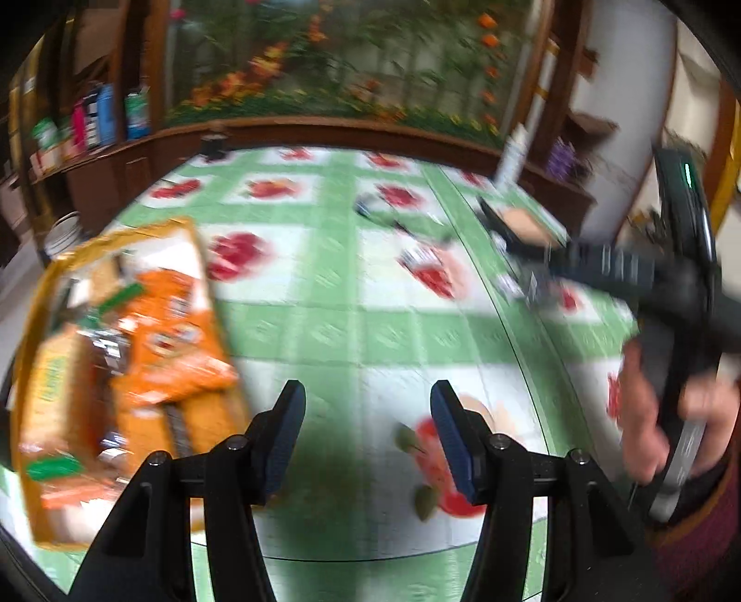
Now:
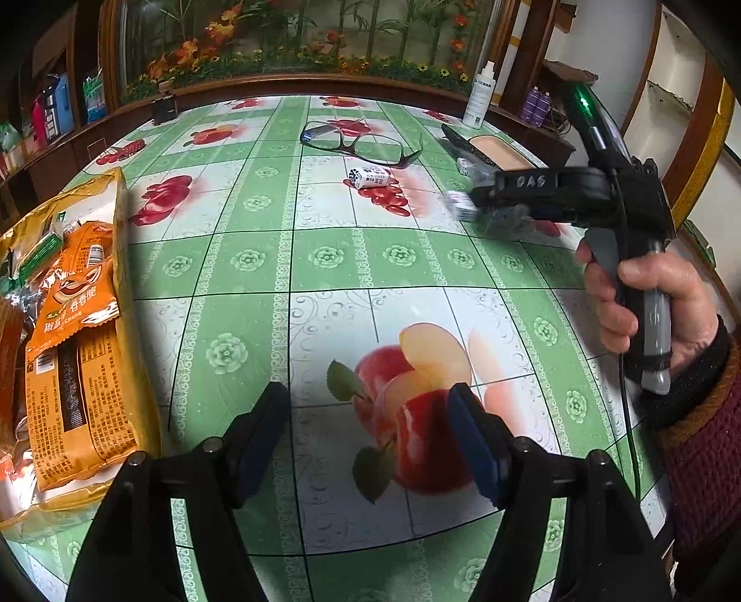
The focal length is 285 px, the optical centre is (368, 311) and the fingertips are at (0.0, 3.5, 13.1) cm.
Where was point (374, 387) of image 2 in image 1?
[428, 443]
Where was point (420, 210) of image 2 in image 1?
[461, 293]
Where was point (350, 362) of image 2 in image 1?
[410, 423]
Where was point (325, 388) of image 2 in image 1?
[391, 441]
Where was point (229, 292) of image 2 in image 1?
[316, 362]
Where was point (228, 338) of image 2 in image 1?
[318, 401]
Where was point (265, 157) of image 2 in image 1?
[326, 226]
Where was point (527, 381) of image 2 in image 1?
[538, 443]
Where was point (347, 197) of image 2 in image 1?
[402, 278]
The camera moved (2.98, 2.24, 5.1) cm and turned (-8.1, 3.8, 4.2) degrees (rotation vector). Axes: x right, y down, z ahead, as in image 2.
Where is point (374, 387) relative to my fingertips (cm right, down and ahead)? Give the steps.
Match in image 1: (428, 443)
Lens distortion: too large to triangulate
Estimated depth ≈ 13.5 cm
Right of the camera = (x − centre x) × depth ÷ focal length = (374 − 368) × 13.5 ÷ 285 = 0.3 cm
Down from the camera = (y − centre y) × depth ÷ focal length = (387 − 311) × 13.5 ÷ 285 = 3.6 cm
Offset = (right, down, depth) − fingertips = (0.3, 3.6, 13.5) − (0.0, 3.5, 13.1) = (0.3, 0.1, 0.4) cm
Would the fingertips close on that exact spot? yes
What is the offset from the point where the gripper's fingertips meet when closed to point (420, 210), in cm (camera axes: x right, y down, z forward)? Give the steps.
Match in image 1: (461, 293)
Lens distortion: too large to triangulate
Estimated depth ≈ 23.6 cm
Right of the camera ≈ 4.5 cm
Down from the camera ≈ -8.9 cm
Offset = (right, down, depth) − fingertips = (4.5, -8.9, 23.6) − (0.0, 3.5, 13.1) = (4.5, -12.4, 10.5) cm
Would the fingertips close on that exact spot? no
